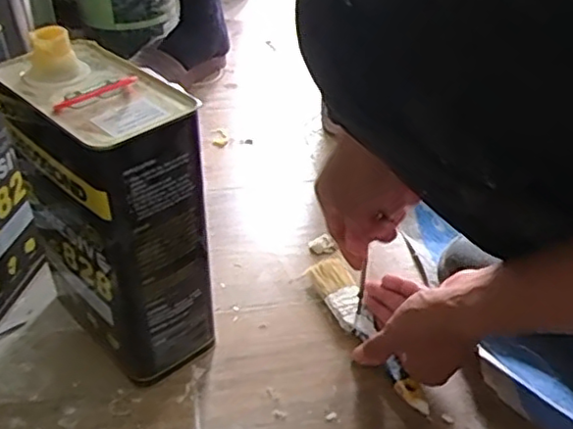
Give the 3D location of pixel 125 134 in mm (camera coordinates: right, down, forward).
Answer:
(-105, -52, 402)

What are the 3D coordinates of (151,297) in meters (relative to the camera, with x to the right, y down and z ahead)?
(-0.103, 0.064, 0.477)

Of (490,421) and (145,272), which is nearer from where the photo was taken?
(145,272)

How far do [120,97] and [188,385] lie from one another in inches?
10.01

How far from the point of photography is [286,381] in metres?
0.544

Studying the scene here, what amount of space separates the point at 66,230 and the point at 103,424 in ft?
0.531

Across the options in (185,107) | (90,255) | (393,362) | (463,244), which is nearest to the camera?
(185,107)

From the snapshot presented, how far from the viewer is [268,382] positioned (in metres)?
0.542

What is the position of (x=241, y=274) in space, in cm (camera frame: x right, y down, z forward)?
(-4.6, 6.3, 64.9)

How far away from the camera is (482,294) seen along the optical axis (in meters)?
0.426

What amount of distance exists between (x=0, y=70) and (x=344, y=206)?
0.936ft

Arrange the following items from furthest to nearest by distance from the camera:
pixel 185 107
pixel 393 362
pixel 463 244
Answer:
pixel 463 244
pixel 393 362
pixel 185 107

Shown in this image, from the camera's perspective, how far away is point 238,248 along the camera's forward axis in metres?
0.682

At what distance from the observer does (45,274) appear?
0.635m

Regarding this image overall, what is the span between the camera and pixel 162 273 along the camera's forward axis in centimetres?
47.4

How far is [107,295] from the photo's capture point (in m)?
0.484

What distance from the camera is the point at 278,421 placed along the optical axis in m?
0.512

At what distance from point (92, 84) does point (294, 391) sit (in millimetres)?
299

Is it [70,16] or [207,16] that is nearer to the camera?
[207,16]

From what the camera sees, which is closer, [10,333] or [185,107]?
[185,107]

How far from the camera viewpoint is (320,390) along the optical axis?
1.766 feet

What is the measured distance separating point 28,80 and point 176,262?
17.6 cm

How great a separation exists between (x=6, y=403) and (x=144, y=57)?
1.986 ft
